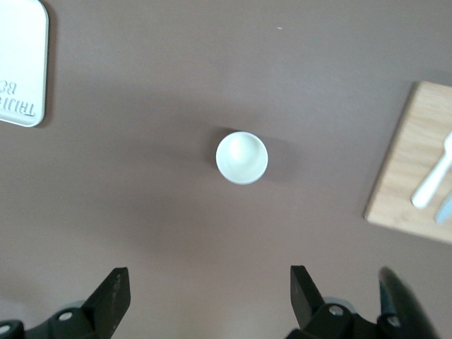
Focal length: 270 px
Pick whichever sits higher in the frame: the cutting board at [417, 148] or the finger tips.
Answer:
the cutting board at [417, 148]
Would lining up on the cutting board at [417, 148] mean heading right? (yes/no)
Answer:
yes
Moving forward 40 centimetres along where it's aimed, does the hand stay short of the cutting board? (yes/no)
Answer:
no
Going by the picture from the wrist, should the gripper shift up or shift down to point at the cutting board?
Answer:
up
